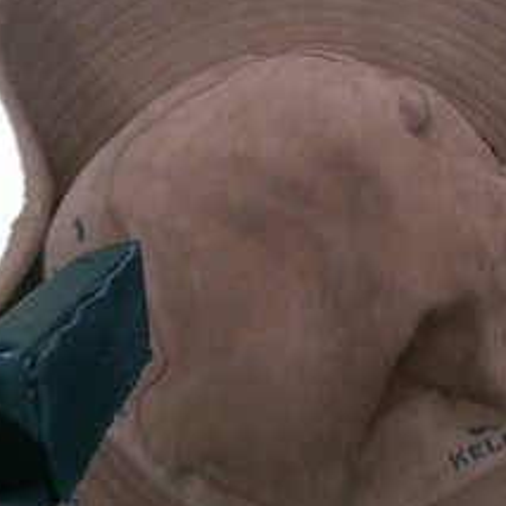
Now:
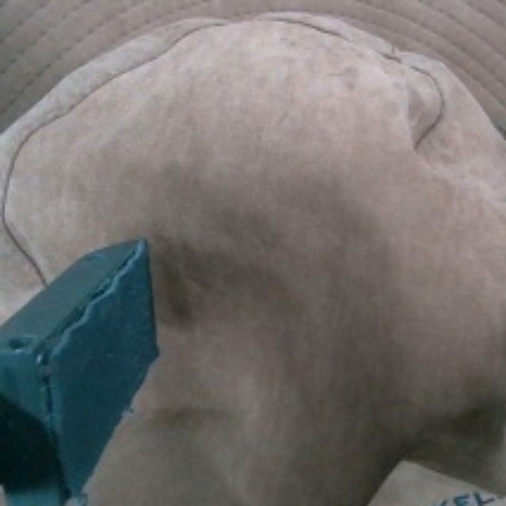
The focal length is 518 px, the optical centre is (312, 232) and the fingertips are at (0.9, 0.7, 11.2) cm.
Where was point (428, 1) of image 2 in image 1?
[417, 43]
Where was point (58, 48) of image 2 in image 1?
[125, 96]
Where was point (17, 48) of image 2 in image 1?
[95, 97]
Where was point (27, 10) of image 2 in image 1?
[103, 68]
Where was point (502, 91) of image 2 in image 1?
[484, 110]
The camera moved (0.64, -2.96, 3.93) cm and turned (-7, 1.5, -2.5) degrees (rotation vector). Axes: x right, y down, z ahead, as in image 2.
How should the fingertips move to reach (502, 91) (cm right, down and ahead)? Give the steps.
In image 1: (484, 110)
Lens distortion: small
With the camera's turn undone = (484, 110) rotated by (7, -1.5, 2.5) degrees = (482, 50)
Shift in y = 50 - 91 = -41 px
Pixels from centre = 50 - 232 = -182 px
Depth = (focal length * move down - pixels from centre * move ahead) / shift = (518 * (-2.96) - (-182) * 3.93) / (-41) = (-1533.28 - (-715.26)) / (-41) = -818.02 / (-41) = 20.0 cm
Right of the camera = (x - centre x) * depth / focal length = (502 - 312) * 20.0 / 518 = 7.3 cm
Down from the camera = (y - centre y) * depth / focal length = (91 - 232) * 20.0 / 518 = -5.4 cm
From the fingertips = (right, down, depth) - fingertips = (7.3, -5.4, 20.0) - (0.9, 0.7, 11.2) = (6.4, -6.1, 8.8) cm
Would the fingertips close on that exact spot? no
